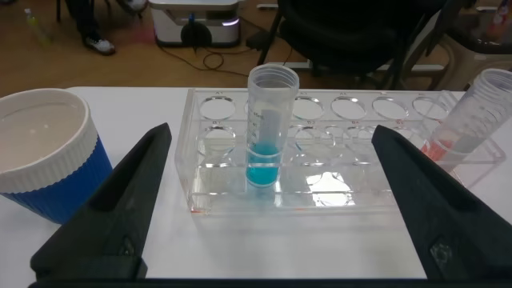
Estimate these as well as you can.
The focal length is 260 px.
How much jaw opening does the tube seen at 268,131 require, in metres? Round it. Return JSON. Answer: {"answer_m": 0.03}
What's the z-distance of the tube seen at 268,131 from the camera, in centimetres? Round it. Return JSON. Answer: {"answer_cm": 17}
